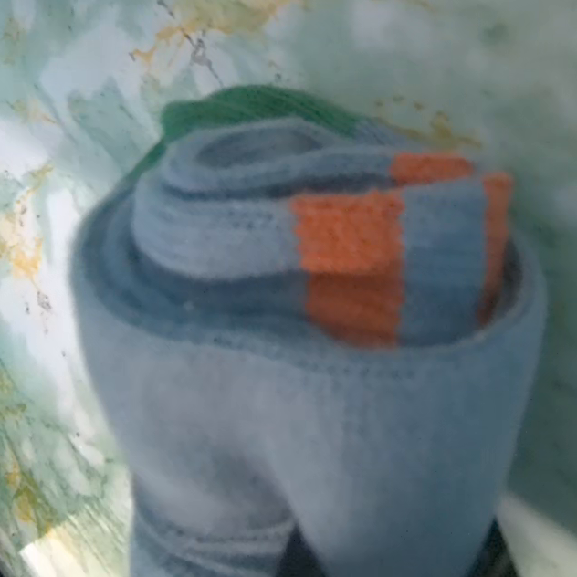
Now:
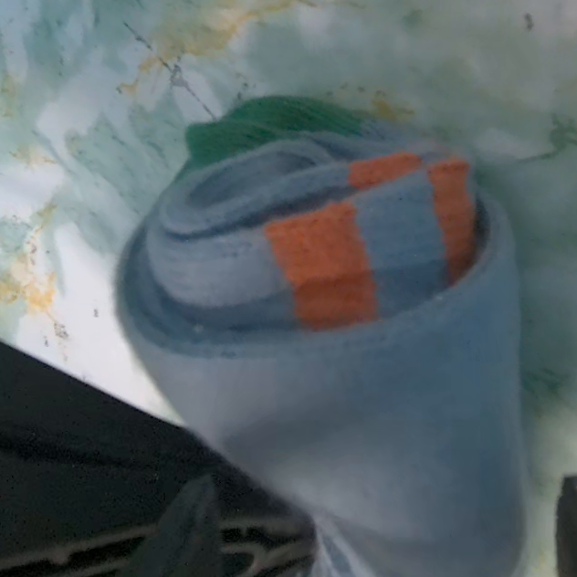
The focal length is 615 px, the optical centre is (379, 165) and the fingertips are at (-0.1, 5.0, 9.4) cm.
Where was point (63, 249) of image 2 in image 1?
[54, 217]
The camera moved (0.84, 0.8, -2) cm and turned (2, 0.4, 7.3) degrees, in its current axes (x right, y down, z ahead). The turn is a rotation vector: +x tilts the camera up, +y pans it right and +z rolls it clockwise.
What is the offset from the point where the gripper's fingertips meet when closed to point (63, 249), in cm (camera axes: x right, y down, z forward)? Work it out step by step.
Same point in image 1: (54, 217)
Lens distortion: small, but non-square pixels can throw off triangulation
Depth by eye ≈ 21.4 cm
Right of the camera ≈ -11.1 cm
Down from the camera ≈ 2.8 cm
From the fingertips = (right, down, depth) - fingertips = (-11.1, 2.8, 21.4) - (-0.1, 5.0, 9.4) = (-11.0, -2.2, 12.0) cm
If I closed now, would that point be between the fingertips? no
